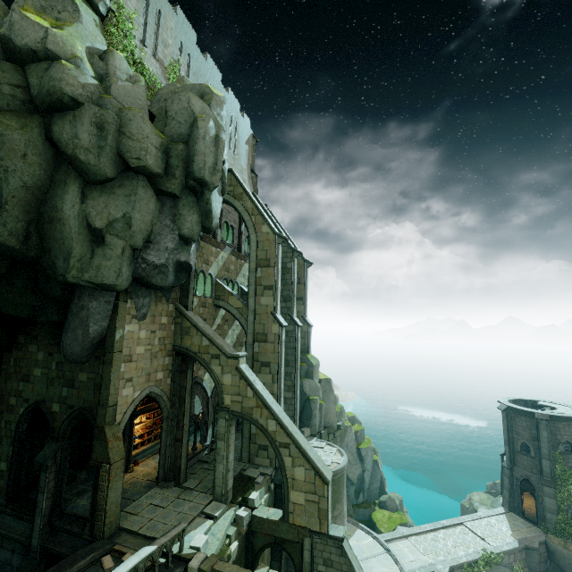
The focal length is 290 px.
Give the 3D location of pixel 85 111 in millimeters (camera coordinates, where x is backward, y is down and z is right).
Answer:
(-11773, -7193, -8260)

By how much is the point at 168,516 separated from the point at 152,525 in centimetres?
81

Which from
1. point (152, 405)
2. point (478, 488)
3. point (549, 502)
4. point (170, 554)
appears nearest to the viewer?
point (170, 554)

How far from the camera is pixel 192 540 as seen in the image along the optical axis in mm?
12031

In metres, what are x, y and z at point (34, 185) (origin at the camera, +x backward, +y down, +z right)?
(-11.65, -4.10, -10.25)

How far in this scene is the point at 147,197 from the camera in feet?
45.4

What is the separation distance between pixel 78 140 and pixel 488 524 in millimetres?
40645

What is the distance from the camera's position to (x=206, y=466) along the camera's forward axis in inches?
727

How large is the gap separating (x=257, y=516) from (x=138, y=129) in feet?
63.6

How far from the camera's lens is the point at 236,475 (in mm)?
17719

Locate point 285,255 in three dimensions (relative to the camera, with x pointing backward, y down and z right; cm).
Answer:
(-2497, -269, -4)

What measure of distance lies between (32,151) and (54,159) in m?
0.95

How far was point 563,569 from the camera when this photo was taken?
890 inches

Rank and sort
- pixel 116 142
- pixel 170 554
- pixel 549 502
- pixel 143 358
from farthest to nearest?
pixel 549 502
pixel 143 358
pixel 116 142
pixel 170 554

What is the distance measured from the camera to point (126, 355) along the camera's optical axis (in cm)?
1412

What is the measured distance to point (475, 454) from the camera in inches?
2852

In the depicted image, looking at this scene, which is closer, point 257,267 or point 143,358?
point 143,358

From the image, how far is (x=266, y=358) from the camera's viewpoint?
65.0ft

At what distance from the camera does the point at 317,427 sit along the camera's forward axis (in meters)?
25.0

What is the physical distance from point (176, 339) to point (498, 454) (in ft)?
295

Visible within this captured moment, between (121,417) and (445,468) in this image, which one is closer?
(121,417)

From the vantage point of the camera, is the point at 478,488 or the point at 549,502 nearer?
the point at 549,502

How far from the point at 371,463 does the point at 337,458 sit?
12.1 m
